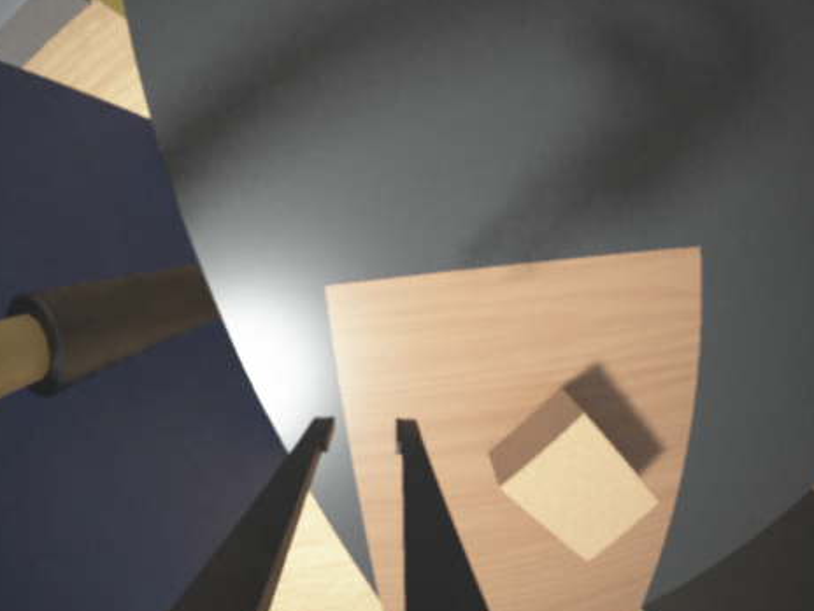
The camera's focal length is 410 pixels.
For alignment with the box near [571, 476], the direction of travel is right.
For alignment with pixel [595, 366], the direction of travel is right.
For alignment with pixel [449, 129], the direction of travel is right.
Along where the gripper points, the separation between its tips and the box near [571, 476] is 6.3 centimetres.
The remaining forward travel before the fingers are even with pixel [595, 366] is 10.5 centimetres.
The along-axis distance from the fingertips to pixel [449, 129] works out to 10.9 centimetres.
